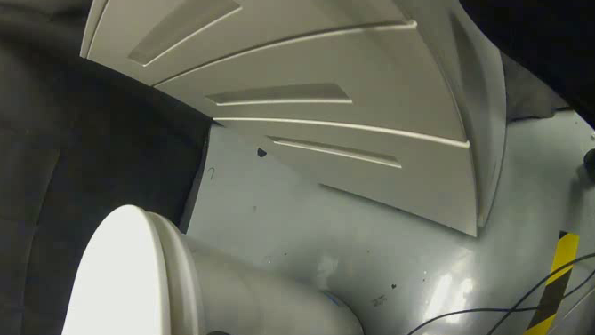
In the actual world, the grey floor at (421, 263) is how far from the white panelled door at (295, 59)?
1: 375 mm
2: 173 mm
1: 375 mm
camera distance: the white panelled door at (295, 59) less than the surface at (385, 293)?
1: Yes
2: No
1: Yes
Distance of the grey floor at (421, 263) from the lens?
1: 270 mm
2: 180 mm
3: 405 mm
3: 405 mm
